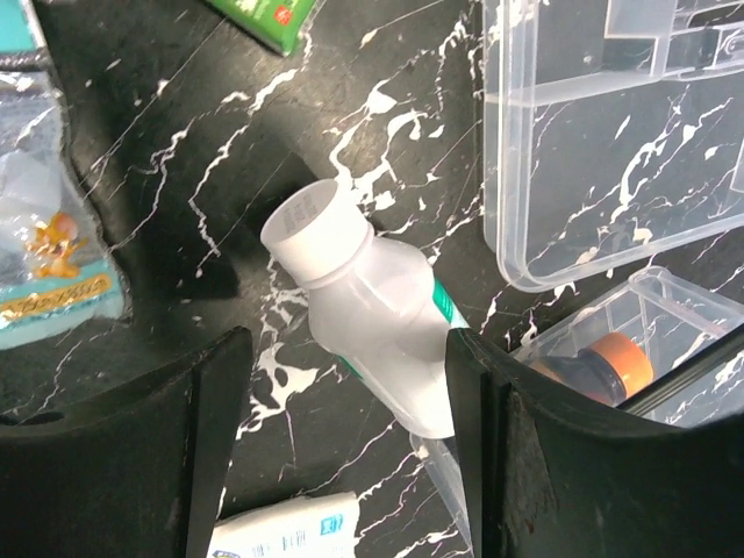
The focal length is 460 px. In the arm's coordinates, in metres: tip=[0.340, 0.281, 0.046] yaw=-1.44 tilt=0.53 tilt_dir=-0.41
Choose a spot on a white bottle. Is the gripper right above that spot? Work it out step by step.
White bottle: pixel (380, 313)
Going straight down, the gripper lands at: (348, 334)
Error right in the image ~ 0.007 m
Error up in the image ~ 0.012 m
Image right, in the arm's axes = (cos(yaw), sin(yaw)) = (cos(-1.44), sin(-1.44)) = (0.130, -0.991)
Image up, in the arm's axes = (-sin(yaw), cos(yaw)) = (0.991, 0.130)
Move = error right * image right + error up * image up = 0.007 * (0.130, -0.991) + 0.012 * (0.991, 0.130) = (0.013, -0.005) m
Target = tip + move = (0.340, 0.281) + (0.013, -0.005) = (0.353, 0.276) m
Distance to move = sqrt(0.013**2 + (-0.005)**2) = 0.014 m
Lined up (within 0.02 m)? 0.014 < 0.02, so yes
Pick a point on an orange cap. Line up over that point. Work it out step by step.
Orange cap: pixel (623, 355)
Going straight down, the gripper lands at: (348, 334)
Error right in the image ~ 0.131 m
Error up in the image ~ -0.036 m
Image right, in the arm's axes = (cos(yaw), sin(yaw)) = (cos(-1.44), sin(-1.44)) = (0.130, -0.991)
Image up, in the arm's axes = (-sin(yaw), cos(yaw)) = (0.991, 0.130)
Move = error right * image right + error up * image up = 0.131 * (0.130, -0.991) + (-0.036) * (0.991, 0.130) = (-0.019, -0.135) m
Target = tip + move = (0.340, 0.281) + (-0.019, -0.135) = (0.321, 0.146) m
Distance to move = sqrt((-0.019)**2 + (-0.135)**2) = 0.136 m
Lined up already (within 0.02 m)? 0.136 >= 0.02, so no
